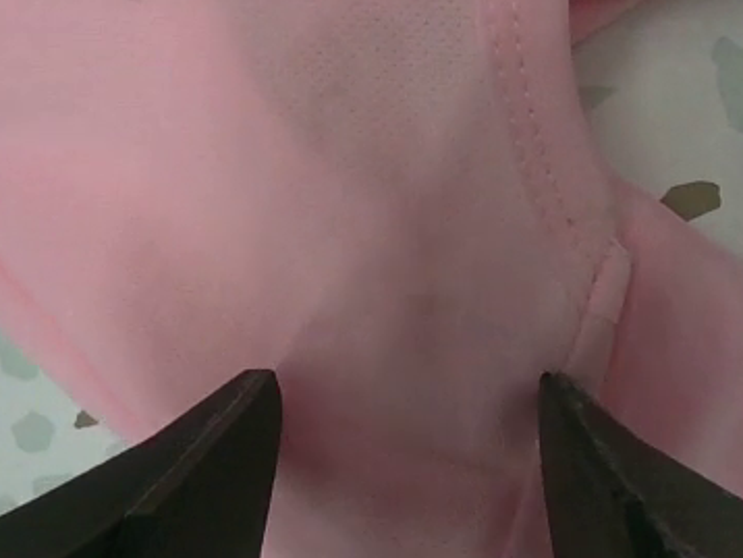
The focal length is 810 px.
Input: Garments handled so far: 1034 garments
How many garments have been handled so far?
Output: 1034 garments
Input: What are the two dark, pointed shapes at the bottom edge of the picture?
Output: They look like the fingers of the gripper.
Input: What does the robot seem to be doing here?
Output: It seems to be handling a piece of clothing, perhaps to fold or flatten it.
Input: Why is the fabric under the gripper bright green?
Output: It isn't green; it's pink.
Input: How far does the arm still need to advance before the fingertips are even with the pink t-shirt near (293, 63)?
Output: The pink t-shirt near (293, 63) is 0.030 m ahead.
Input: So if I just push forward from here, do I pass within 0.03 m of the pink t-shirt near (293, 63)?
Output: no
